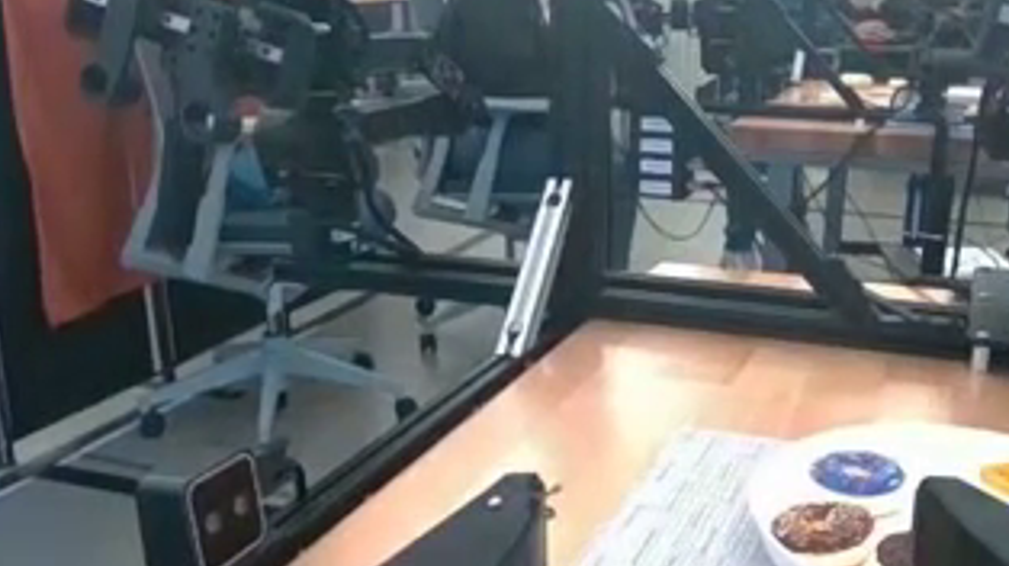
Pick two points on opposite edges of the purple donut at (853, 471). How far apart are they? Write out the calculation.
True span ≈ 4.7 cm
Opposite edges: (811, 474), (904, 474)
Apparent span = 904 - 811 = 93 px
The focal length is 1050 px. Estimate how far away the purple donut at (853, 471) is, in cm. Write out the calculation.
Distance from the camera = focal length * true span / apparent span = 1050 * 4.7 / 93 = 53.1 cm
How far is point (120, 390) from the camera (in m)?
2.771
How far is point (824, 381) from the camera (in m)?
0.715
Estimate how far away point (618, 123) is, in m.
0.788
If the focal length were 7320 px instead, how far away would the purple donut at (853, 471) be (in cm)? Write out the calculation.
Distance from the camera = focal length * true span / apparent span = 7320 * 4.7 / 93 = 369.9 cm
